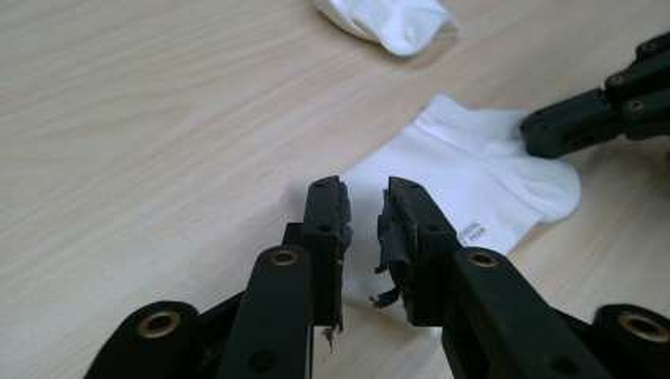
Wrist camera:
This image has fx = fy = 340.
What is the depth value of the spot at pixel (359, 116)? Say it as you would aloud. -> Twenty centimetres.
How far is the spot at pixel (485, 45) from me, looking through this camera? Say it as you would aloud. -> Twenty-five centimetres.
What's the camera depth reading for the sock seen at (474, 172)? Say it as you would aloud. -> Eighteen centimetres.
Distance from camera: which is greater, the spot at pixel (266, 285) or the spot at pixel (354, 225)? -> The spot at pixel (354, 225).
